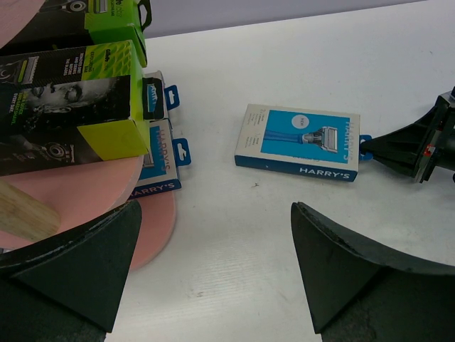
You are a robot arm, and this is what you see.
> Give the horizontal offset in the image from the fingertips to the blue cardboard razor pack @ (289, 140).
right 10.5 cm
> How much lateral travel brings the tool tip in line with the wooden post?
left 14.0 cm
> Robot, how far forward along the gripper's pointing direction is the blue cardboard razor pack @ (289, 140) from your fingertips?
~25.3 cm
